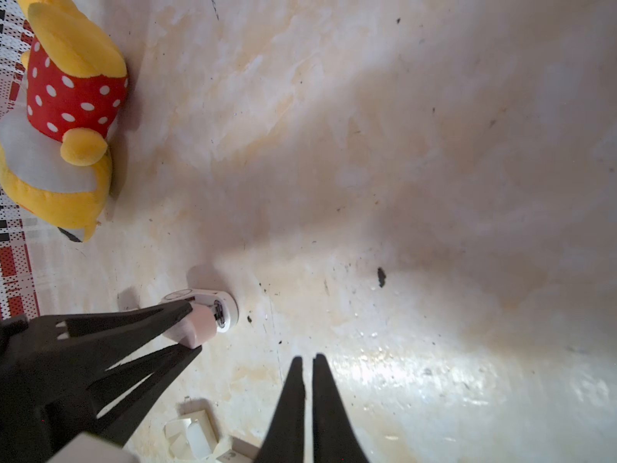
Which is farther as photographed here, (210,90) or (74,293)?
(74,293)

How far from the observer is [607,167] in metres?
0.082

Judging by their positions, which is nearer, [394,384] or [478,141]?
[478,141]

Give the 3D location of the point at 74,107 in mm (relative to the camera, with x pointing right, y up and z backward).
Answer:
(-194, 96, -210)

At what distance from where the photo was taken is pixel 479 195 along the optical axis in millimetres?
101

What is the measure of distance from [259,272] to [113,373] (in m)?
0.106

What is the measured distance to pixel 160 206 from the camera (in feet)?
0.779

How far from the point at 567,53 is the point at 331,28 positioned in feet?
0.304

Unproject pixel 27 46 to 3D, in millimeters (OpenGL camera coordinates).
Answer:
(-530, 328, -476)

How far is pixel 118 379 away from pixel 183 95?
190 millimetres

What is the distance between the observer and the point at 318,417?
0.068m

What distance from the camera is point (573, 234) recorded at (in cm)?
8.8

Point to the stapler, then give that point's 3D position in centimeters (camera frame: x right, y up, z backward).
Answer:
(231, 310), at (-5.5, -5.3, -18.7)

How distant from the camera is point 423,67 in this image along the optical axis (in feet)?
0.349

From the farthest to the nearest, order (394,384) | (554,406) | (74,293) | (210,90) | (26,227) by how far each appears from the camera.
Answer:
(26,227)
(74,293)
(210,90)
(394,384)
(554,406)

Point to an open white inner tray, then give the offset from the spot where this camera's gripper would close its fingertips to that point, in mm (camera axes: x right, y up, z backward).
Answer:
[191, 436], offset (-95, -109, -120)

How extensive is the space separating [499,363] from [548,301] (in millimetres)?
30

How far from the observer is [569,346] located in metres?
0.092

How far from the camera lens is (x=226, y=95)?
0.173 m
